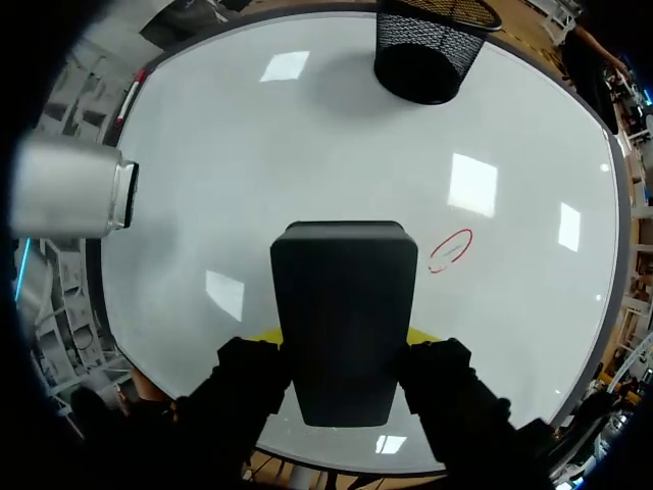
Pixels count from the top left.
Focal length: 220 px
### Which has more distance from the camera: the spot at (332,321) or the spot at (502,325)?
The spot at (502,325).

### What's the distance from my viewpoint to the eraser at (346,317), in centimeters?
About 7.3 cm.

### Find the distance between the spot at (352,179) and the camera. Answer in centimeters.
About 15.6 cm.

### What distance separates the spot at (348,196) from the camera, in centimeters?
About 15.7 cm.

### Of the two, the spot at (349,391) and the spot at (266,255), which is closest to the camera?
The spot at (349,391).

### In this picture, how far from the camera is the spot at (319,256), in centimeters?
About 6.9 cm.

